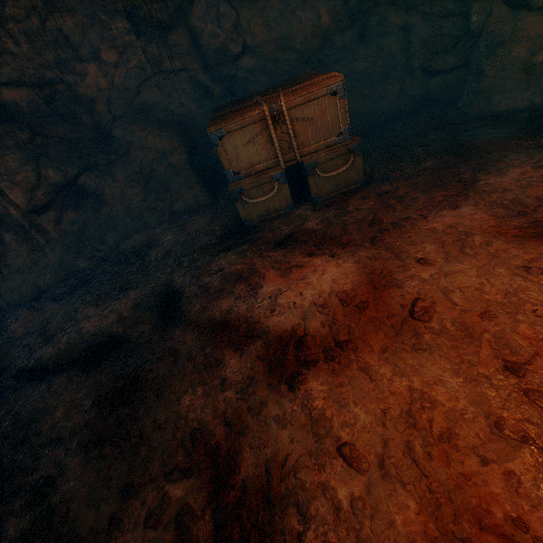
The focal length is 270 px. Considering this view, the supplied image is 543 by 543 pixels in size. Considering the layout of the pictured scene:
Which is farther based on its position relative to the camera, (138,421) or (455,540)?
(138,421)

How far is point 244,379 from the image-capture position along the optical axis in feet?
8.79

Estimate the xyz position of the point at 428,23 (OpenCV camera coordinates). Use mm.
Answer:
(3259, -5167, 5652)

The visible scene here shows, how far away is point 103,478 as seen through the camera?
7.46 feet

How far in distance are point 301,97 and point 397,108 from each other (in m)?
4.22

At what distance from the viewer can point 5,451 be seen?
286 centimetres

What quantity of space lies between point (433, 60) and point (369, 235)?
17.6ft

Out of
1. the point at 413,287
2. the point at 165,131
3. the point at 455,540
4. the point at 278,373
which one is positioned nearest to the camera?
the point at 455,540

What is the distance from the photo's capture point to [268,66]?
6.73 metres

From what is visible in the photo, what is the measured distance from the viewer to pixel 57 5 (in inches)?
203

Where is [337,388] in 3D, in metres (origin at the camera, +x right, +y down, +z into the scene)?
(0.55, 0.97, 2.26)

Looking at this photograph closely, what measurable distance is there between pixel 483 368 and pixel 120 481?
118 inches

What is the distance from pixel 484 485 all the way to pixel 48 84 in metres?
8.94

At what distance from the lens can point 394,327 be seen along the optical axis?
8.49ft

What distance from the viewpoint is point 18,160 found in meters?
5.26

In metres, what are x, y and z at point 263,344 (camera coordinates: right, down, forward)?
(-0.09, 0.79, 2.92)

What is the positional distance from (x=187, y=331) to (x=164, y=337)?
0.34m

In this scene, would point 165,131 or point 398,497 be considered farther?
point 165,131

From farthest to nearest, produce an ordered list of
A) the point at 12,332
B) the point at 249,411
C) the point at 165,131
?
the point at 165,131 > the point at 12,332 > the point at 249,411

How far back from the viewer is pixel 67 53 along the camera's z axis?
5.65 metres

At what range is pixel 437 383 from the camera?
2076 mm

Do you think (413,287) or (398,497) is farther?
(413,287)

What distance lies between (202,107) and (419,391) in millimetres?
7991
